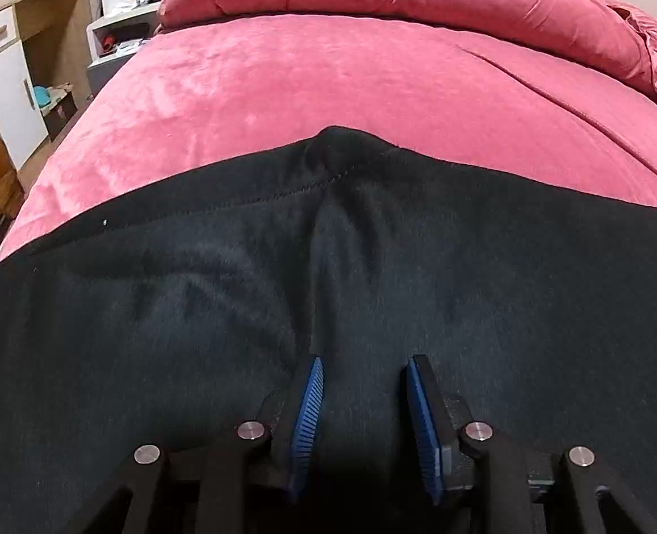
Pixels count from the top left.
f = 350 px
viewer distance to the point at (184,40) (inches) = 17.2
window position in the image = Not found.
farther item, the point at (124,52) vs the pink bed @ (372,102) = point at (124,52)
